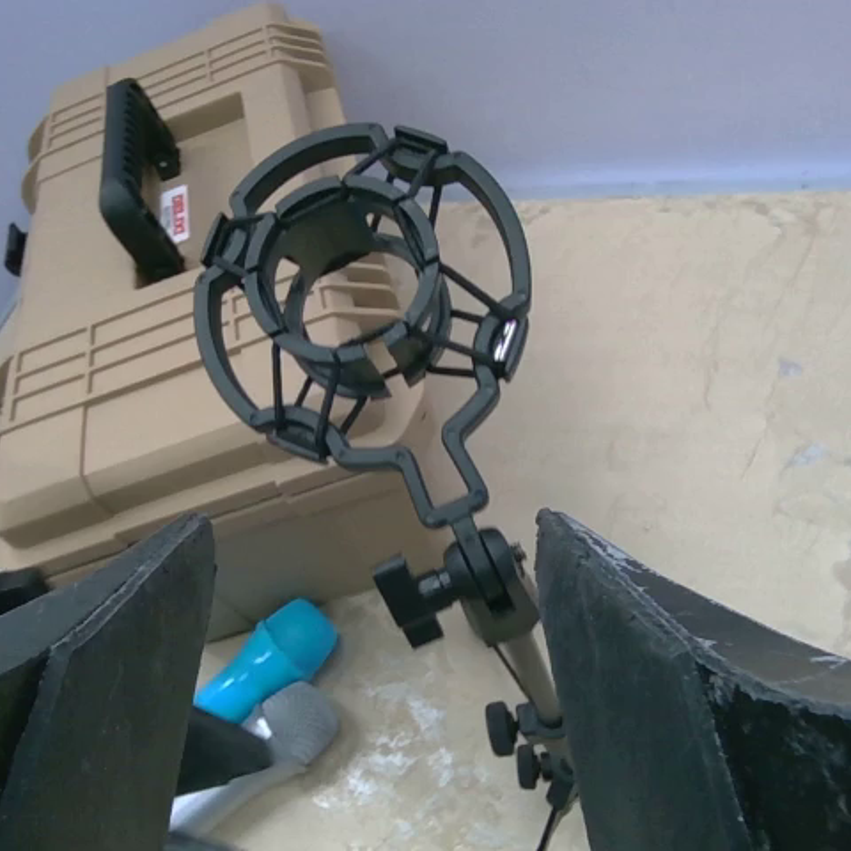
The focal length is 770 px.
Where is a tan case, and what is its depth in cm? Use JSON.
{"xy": [124, 451], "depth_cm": 37.2}
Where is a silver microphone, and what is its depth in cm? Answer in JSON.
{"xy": [296, 722], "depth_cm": 45.8}
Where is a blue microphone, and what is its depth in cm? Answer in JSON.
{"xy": [286, 651], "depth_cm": 47.8}
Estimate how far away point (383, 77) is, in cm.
67.3
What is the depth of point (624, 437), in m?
0.540
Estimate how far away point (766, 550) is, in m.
0.469
